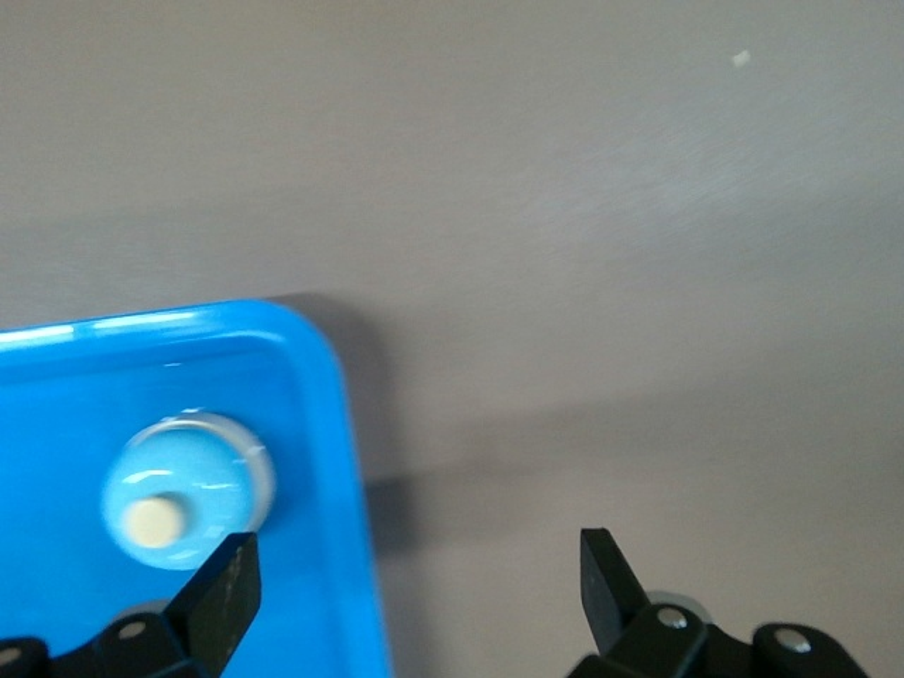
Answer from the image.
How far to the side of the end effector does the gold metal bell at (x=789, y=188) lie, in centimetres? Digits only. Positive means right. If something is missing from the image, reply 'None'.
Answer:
None
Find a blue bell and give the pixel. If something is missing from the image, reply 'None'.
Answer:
(x=184, y=488)
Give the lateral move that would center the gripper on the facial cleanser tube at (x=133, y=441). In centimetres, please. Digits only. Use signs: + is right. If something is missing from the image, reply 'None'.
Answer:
None
